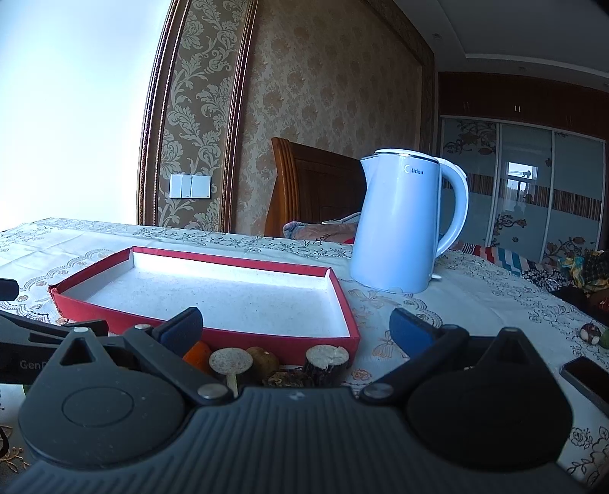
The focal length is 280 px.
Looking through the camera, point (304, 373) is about 202 millimeters away.
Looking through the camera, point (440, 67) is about 2909 millimeters away.
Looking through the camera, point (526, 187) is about 2547 millimeters away.
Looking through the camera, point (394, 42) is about 2010 millimeters away.
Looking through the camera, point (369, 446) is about 40 millimeters away.
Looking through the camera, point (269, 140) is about 1336 millimeters away.
